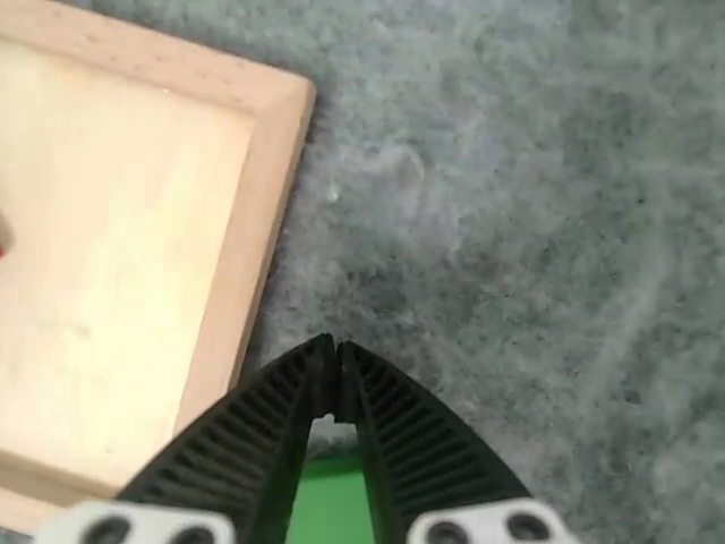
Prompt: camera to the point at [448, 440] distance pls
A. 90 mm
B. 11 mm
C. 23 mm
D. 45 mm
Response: A. 90 mm

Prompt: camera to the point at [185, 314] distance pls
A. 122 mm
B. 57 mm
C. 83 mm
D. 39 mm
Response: A. 122 mm

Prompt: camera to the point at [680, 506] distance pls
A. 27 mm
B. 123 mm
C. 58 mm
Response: B. 123 mm

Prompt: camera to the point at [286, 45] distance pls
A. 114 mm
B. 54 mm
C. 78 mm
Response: A. 114 mm

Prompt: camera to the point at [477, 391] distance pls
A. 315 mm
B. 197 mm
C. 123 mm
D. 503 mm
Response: C. 123 mm

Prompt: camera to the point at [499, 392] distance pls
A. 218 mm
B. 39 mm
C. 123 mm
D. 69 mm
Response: C. 123 mm

